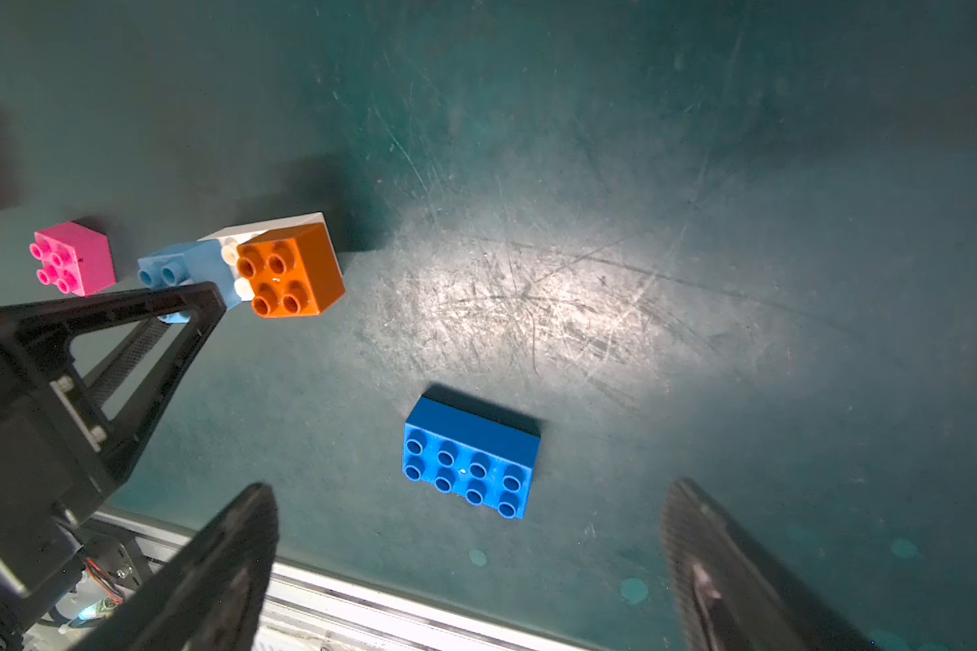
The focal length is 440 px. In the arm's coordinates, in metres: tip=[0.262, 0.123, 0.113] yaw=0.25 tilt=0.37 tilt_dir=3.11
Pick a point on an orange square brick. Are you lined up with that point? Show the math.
Orange square brick: pixel (288, 263)
Spot straight below the gripper: (544, 300)
Offset right in the picture ≈ -0.095 m
Offset up in the picture ≈ 0.018 m
Picture right, in the arm's axes = (cos(yaw), sin(yaw)) = (cos(0.25), sin(0.25)) = (0.969, 0.247)
Picture up, in the arm's axes = (-sin(yaw), cos(yaw)) = (-0.247, 0.969)
Move = offset right × picture right + offset up × picture up = -0.095 × (0.969, 0.247) + 0.018 × (-0.247, 0.969) = (-0.097, -0.006) m
Goal = tip + move = (0.262, 0.123) + (-0.097, -0.006) = (0.165, 0.117) m
Length of the move = √((-0.097)² + (-0.006)²) = 0.097 m
Lined up (within 0.02 m)? 0.097 ≥ 0.02, so no
